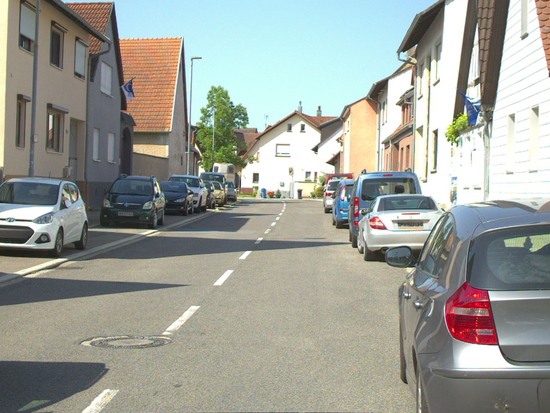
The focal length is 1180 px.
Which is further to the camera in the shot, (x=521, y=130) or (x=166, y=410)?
(x=521, y=130)

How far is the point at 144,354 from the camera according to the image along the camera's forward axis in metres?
10.5

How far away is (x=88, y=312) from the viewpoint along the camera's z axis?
45.6 feet

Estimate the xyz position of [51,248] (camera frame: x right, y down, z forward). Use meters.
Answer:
(-4.27, 0.79, 22.52)

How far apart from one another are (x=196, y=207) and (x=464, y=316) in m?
42.7

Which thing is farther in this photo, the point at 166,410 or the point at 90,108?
the point at 90,108

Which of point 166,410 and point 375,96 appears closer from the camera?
point 166,410

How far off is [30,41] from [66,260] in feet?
47.3

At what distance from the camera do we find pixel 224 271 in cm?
2001

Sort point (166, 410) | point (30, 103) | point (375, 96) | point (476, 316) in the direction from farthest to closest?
point (375, 96)
point (30, 103)
point (166, 410)
point (476, 316)

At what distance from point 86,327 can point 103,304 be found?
7.06 ft

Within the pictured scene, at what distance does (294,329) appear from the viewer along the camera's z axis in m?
12.4

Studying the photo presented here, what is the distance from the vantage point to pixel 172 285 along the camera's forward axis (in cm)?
1762

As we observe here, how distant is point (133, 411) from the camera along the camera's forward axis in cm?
807

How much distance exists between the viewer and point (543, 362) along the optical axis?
5649 millimetres

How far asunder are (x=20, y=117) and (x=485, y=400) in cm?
2994

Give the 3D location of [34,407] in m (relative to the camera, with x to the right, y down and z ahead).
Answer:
(-1.67, 1.39, 8.18)

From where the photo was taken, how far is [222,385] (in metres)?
9.02

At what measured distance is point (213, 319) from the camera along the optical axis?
1329 cm

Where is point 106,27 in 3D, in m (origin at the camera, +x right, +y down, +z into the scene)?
(-7.10, -7.48, 49.45)

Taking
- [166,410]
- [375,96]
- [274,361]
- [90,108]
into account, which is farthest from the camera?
[375,96]

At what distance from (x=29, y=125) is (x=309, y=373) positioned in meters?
27.6

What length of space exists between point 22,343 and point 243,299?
4.63 m
